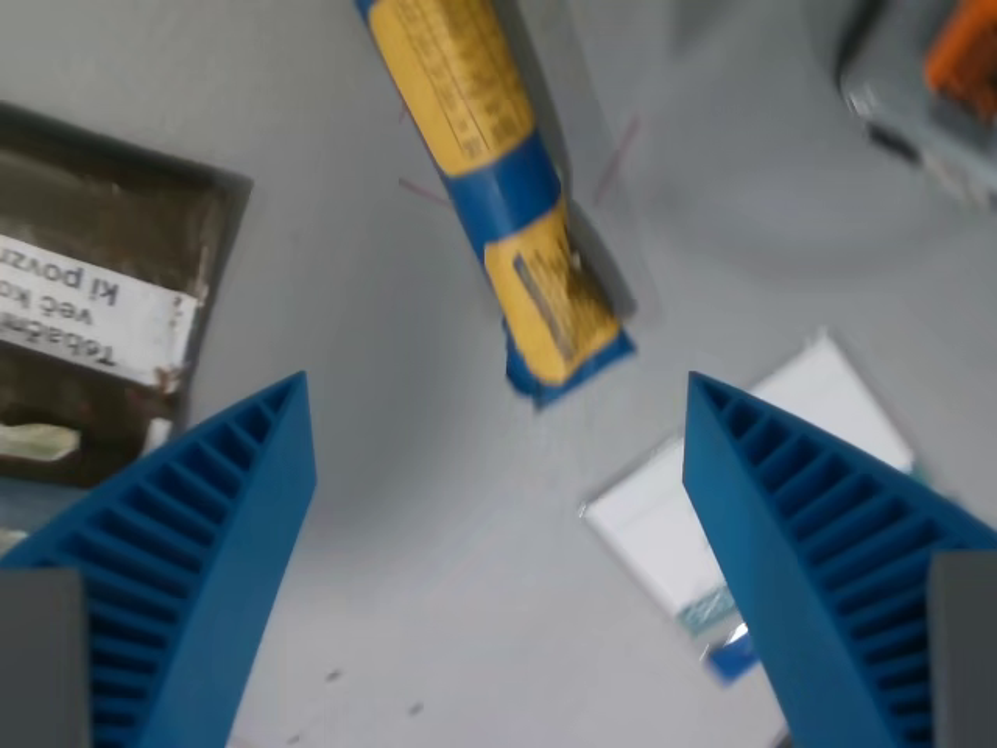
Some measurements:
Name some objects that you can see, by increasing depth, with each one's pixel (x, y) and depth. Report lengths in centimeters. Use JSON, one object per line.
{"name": "yellow and blue tube", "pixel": [452, 64], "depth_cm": 25.2}
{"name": "brown tobacco pouch", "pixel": [112, 253], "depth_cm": 30.0}
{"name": "white card", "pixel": [648, 518], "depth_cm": 34.5}

